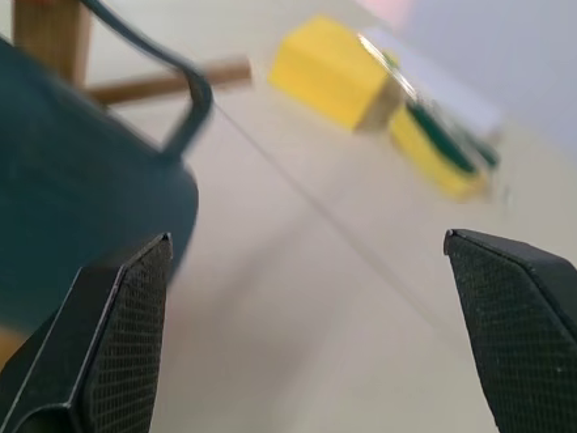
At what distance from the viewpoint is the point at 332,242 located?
1.223ft

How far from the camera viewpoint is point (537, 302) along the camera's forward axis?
0.240 feet

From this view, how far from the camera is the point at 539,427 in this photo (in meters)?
0.072

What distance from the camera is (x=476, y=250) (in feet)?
0.305

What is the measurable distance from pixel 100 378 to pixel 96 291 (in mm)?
13

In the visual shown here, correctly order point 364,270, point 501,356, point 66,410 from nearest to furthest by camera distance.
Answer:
point 66,410 < point 501,356 < point 364,270

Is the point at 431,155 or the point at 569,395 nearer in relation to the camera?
the point at 569,395

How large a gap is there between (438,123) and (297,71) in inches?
5.25

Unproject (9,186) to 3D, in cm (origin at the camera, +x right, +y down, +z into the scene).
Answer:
(-7.2, -0.8, 13.0)

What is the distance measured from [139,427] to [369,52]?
17.51 inches

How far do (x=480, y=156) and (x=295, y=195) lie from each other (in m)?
0.187

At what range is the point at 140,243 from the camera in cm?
9.3

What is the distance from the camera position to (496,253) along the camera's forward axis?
0.284ft

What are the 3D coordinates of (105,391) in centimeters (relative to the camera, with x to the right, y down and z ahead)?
(-2.3, 2.2, 6.3)

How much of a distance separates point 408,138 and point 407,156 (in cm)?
1.8

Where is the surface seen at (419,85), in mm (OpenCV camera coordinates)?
(123, -123, 495)

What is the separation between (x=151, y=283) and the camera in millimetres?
88

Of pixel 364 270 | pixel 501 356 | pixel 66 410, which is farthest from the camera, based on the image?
pixel 364 270

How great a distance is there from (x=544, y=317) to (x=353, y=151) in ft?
1.330

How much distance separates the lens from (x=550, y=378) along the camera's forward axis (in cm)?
7.0

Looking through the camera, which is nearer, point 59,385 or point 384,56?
point 59,385

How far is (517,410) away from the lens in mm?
77

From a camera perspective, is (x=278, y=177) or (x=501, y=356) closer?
(x=501, y=356)
